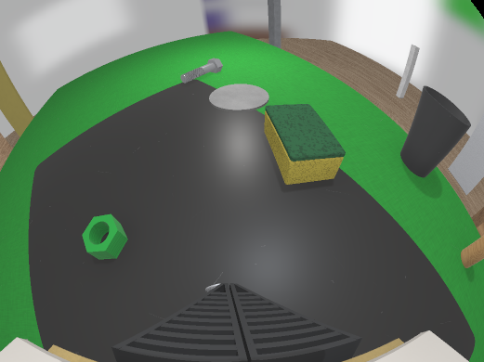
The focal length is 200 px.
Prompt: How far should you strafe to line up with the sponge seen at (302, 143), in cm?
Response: right: 7.6 cm

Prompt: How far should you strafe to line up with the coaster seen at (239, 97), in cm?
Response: right: 3.5 cm

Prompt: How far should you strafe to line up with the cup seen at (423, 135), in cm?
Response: right: 25.0 cm

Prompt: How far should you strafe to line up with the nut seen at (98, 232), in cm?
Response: left: 12.5 cm

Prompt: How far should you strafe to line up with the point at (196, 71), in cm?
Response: left: 4.1 cm

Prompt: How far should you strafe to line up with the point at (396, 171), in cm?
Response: right: 23.4 cm

